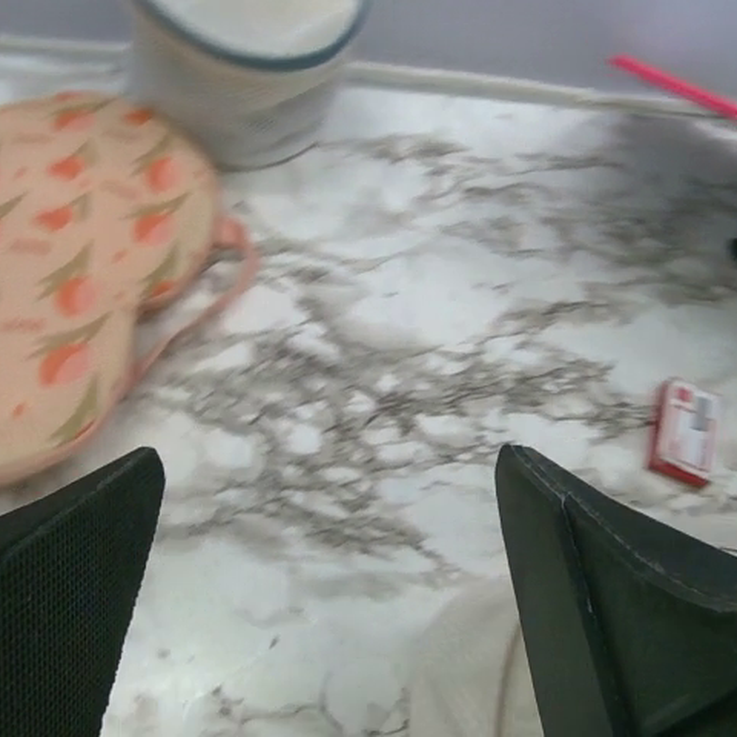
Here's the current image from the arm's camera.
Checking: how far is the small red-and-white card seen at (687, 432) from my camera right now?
42.9 cm.
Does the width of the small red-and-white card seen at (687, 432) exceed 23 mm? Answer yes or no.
Yes.
